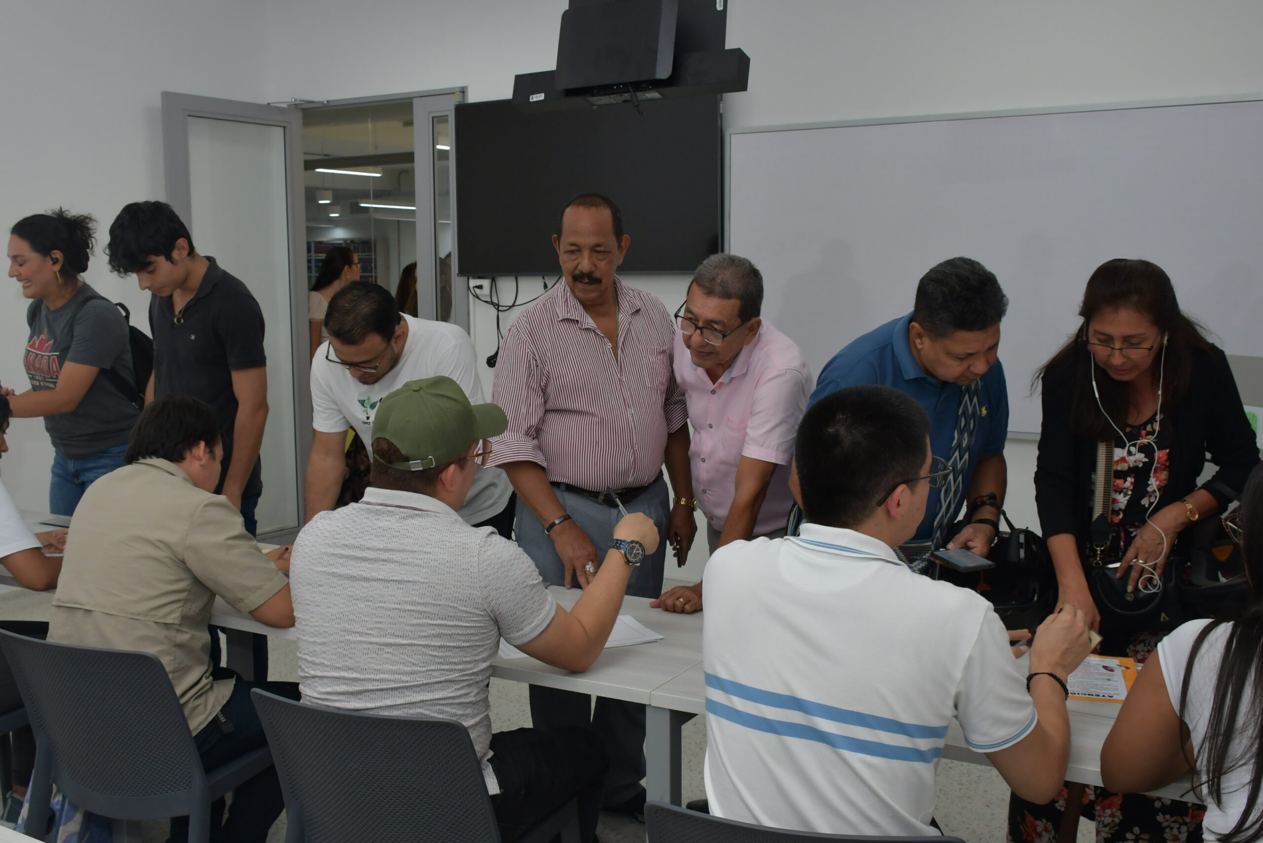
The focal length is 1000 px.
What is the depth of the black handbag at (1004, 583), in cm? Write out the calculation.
Edge pixels: (938, 566), (1034, 632)
True size ≈ 24.7 cm
Apparent size = sqrt((1034 - 938)^2 + (632 - 566)^2) = 116 px
Depth = focal length * true size / apparent size = 1000 * 24.7 / 116 = 212.9 cm
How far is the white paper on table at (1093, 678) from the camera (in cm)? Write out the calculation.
Edge pixels: (1066, 686), (1127, 686)
True size ≈ 10.9 cm
Apparent size = 1127 - 1066 = 61 px
Depth = focal length * true size / apparent size = 1000 * 10.9 / 61 = 178.7 cm
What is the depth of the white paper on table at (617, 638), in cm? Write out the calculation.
Edge pixels: (499, 655), (659, 634)
True size ≈ 33.5 cm
Apparent size = sqrt((659 - 499)^2 + (655 - 634)^2) = 161 px
Depth = focal length * true size / apparent size = 1000 * 33.5 / 161 = 208.1 cm
